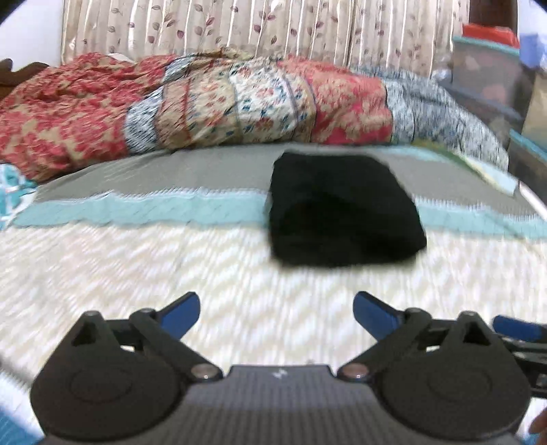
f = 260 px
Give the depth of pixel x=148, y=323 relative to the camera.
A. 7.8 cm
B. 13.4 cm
A. 7.8 cm
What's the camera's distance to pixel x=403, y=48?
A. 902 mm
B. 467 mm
A. 902 mm
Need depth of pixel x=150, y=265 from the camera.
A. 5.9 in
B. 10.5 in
B. 10.5 in
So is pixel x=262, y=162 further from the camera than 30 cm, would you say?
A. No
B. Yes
B. Yes
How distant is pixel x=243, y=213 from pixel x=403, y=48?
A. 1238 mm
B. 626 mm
A. 1238 mm
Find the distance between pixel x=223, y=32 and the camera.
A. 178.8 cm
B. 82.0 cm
B. 82.0 cm
